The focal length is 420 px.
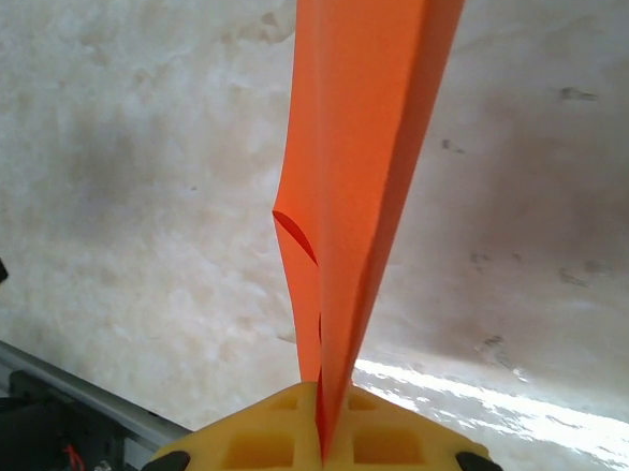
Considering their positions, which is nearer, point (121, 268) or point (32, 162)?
point (121, 268)

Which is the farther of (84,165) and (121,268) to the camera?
(84,165)

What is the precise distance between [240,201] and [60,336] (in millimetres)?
269

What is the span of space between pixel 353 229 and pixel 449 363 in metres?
0.164

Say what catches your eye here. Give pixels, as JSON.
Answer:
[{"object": "folded paper", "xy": [365, 145]}]

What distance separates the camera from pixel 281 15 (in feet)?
0.841

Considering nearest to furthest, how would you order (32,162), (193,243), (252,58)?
(252,58) → (193,243) → (32,162)

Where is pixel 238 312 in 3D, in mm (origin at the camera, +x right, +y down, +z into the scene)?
(-50, 51, 277)

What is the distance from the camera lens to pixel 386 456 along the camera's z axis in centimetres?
7.0

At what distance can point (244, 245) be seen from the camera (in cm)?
27.4

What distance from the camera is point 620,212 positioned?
0.163 m

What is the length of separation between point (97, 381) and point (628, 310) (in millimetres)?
395

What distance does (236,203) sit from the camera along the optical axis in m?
0.277

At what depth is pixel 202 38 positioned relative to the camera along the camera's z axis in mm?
295

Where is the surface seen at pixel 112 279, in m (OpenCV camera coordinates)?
(-0.172, 0.037, 0.359)

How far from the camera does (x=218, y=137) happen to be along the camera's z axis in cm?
28.7

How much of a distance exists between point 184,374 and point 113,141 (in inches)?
7.92

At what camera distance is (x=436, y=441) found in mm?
64
